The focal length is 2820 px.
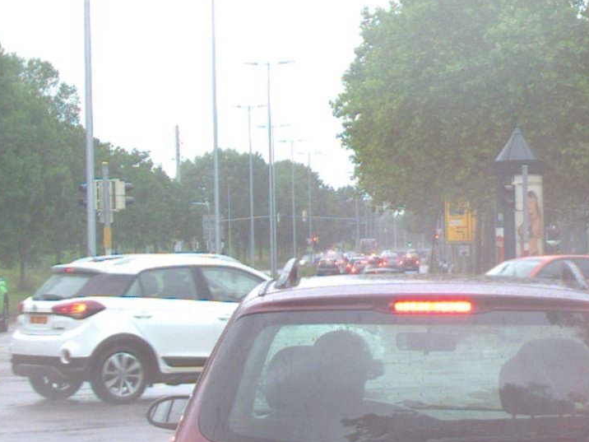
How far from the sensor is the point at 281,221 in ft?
24.1

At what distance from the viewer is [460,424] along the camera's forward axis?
24.1 ft

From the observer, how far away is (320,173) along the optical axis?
735 centimetres

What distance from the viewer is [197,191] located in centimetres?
738

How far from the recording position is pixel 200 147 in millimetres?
7354

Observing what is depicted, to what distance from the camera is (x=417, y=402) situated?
24.0 ft

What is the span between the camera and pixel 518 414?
7.26 metres
